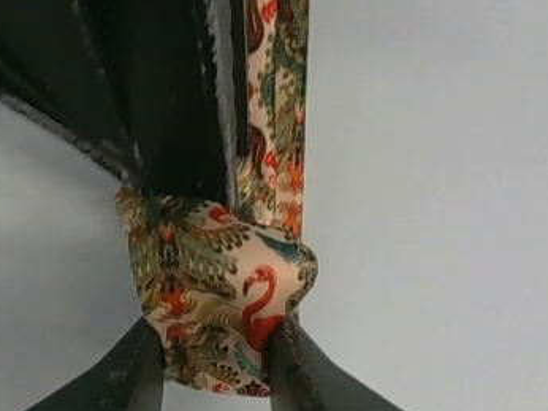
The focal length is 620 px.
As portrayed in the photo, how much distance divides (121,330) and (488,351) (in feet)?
0.368

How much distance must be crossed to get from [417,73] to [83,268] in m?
0.112

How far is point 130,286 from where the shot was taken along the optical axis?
0.178 m

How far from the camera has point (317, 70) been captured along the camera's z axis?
0.179 m

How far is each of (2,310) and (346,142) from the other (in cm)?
11.4

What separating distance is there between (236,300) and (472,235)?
88 millimetres

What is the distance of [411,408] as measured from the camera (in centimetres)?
19.0

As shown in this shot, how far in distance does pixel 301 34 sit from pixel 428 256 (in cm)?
7.4

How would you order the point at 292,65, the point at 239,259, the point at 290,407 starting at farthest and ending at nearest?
the point at 292,65, the point at 239,259, the point at 290,407

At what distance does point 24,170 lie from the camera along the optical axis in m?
0.172

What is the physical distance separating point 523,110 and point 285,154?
7.0 centimetres

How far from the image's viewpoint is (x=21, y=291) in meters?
0.176

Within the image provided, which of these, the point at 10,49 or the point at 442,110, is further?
the point at 442,110

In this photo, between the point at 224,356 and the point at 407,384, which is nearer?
the point at 224,356

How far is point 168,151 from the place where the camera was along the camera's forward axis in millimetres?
129

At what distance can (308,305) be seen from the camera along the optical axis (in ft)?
0.604

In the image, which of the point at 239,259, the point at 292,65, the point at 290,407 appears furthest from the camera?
the point at 292,65

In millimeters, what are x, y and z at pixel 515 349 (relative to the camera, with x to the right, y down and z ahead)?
(73, 44, 190)

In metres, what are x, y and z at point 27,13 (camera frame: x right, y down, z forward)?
(-0.045, -0.035, 0.110)

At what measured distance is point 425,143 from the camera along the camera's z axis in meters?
0.182

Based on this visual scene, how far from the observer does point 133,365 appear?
10.3 cm

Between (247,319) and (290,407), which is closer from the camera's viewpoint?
(290,407)

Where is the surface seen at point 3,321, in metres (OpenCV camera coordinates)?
(-0.083, 0.035, 0.177)
